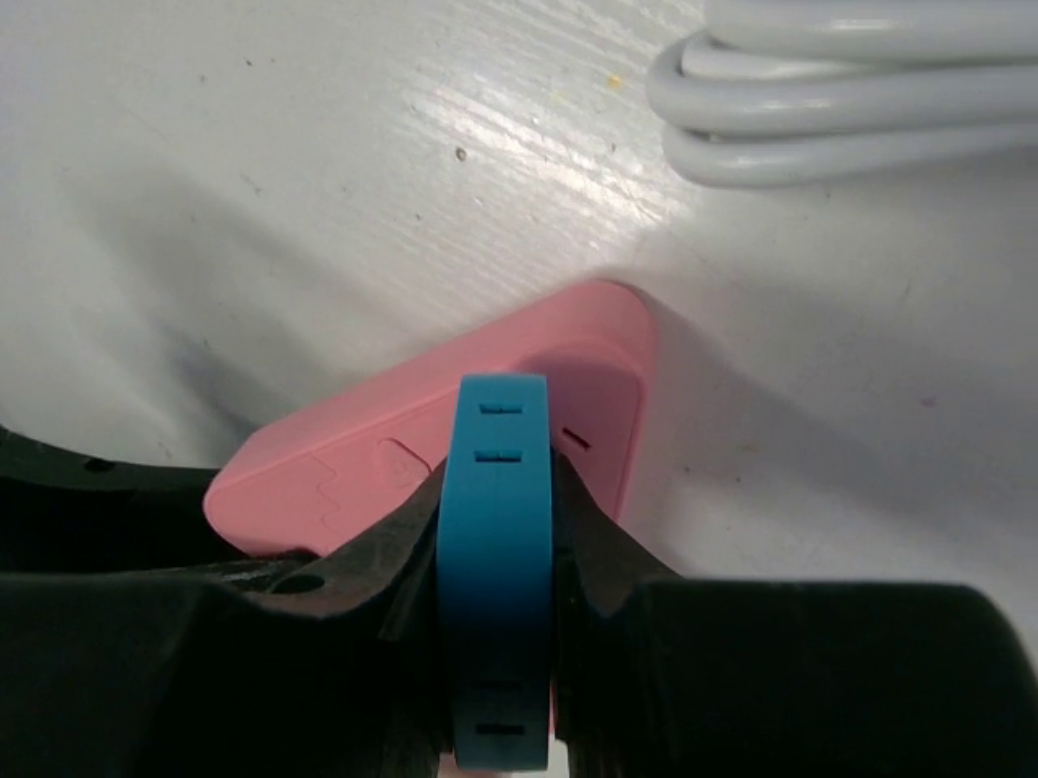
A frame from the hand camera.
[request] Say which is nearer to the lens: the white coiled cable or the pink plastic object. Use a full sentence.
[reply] Of the white coiled cable and the pink plastic object, the lower depth value goes to the white coiled cable.
